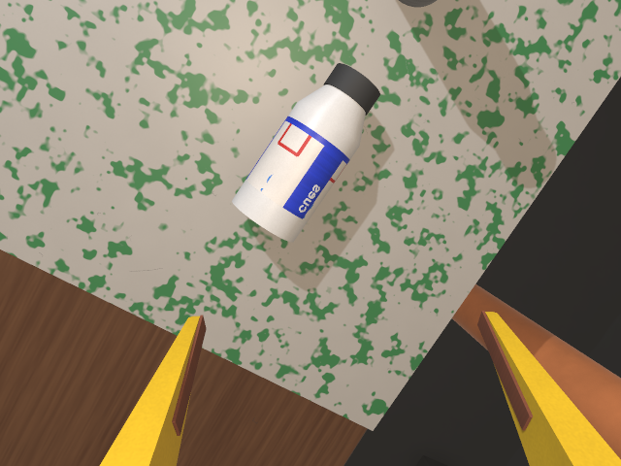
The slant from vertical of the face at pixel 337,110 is 64 degrees.
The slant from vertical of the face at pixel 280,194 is 82 degrees.
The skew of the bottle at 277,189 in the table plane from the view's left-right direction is 55 degrees.
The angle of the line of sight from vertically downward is 15 degrees.
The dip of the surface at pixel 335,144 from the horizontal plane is 17 degrees.
